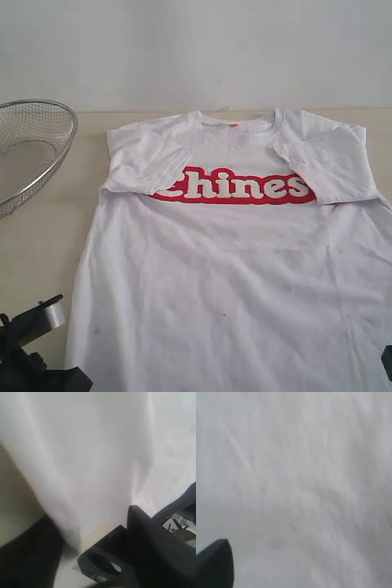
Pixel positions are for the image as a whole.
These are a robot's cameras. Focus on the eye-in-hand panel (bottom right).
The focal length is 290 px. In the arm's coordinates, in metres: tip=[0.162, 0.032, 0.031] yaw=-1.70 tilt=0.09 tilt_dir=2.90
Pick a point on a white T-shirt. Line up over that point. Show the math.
White T-shirt: at (289, 469)
Spot straight below the gripper: (331, 510)
Gap right in the image ≈ -0.022 m
Gap up in the image ≈ 0.024 m
Image right, in the arm's axes = (cos(yaw), sin(yaw)) = (cos(-1.70), sin(-1.70)) = (-0.129, -0.992)
Image up, in the arm's axes = (-sin(yaw), cos(yaw)) = (0.992, -0.129)
Move = gap right × image right + gap up × image up = -0.022 × (-0.129, -0.992) + 0.024 × (0.992, -0.129) = (0.027, 0.019) m
Target = tip + move = (0.162, 0.032) + (0.027, 0.019) = (0.189, 0.051) m
Distance to move = √(0.027² + 0.019²) = 0.033 m
Already lined up (within 0.02 m)? 0.033 ≥ 0.02, so no
